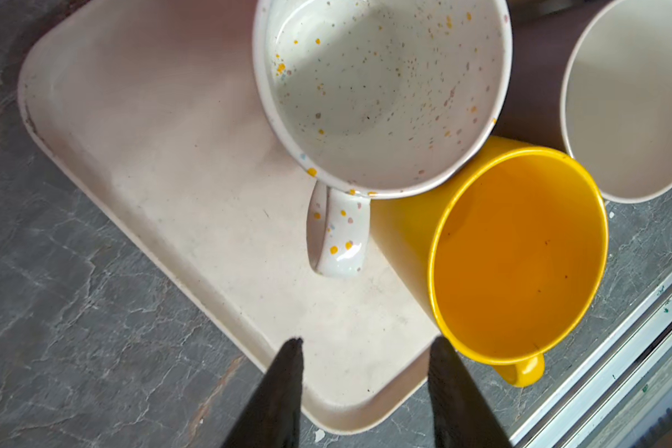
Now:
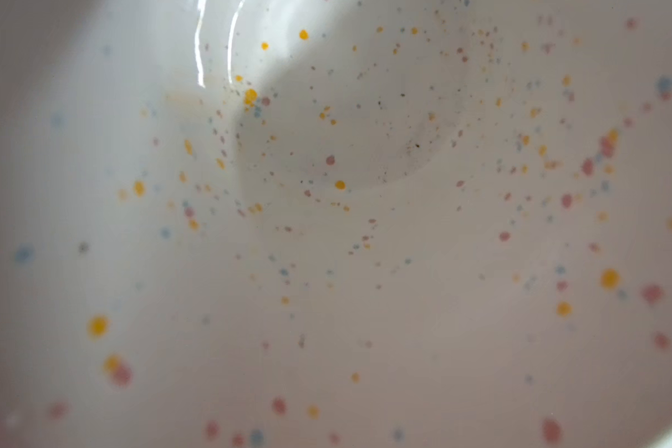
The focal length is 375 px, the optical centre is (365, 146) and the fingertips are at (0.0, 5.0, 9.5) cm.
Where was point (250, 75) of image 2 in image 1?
[284, 56]
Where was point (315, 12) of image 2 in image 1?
[325, 31]
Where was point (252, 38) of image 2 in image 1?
[289, 36]
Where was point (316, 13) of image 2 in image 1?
[326, 32]
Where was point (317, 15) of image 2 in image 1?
[326, 33]
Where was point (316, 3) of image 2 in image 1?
[327, 26]
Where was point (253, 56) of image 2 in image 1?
[288, 46]
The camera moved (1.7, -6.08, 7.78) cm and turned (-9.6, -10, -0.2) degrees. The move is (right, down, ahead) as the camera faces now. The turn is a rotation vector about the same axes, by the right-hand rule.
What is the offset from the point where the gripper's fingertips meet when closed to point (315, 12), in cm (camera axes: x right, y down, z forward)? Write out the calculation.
In image 1: (325, 31)
Lens distortion: small, but non-square pixels can throw off triangulation
Estimated depth ≈ 10.0 cm
Right of the camera ≈ -1.3 cm
Down from the camera ≈ -3.3 cm
From the fingertips = (right, down, depth) − fingertips = (-1.3, -3.3, 10.0) − (0.0, 5.0, 9.5) = (-1.3, -8.3, 0.5) cm
If I closed now, would that point be between the fingertips? no
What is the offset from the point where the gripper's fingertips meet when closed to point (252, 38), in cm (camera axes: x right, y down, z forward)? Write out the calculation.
In image 1: (289, 36)
Lens distortion: small, but non-square pixels can throw off triangulation
Estimated depth ≈ 9.3 cm
Right of the camera ≈ -2.8 cm
Down from the camera ≈ -2.5 cm
From the fingertips = (right, down, depth) − fingertips = (-2.8, -2.5, 9.3) − (0.0, 5.0, 9.5) = (-2.8, -7.5, -0.2) cm
If I closed now, would that point be between the fingertips? no
